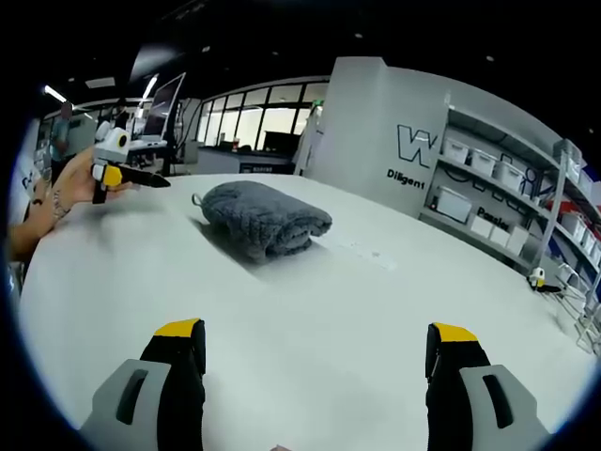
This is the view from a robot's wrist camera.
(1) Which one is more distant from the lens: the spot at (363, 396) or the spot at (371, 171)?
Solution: Seen from the camera, of the spot at (363, 396) and the spot at (371, 171) the further one is the spot at (371, 171).
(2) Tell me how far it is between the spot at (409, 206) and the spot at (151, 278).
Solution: The estimated distance from the spot at (151, 278) to the spot at (409, 206) is 8.4 ft.
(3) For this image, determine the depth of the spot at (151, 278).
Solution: From the lens, the spot at (151, 278) is about 0.5 ft away.
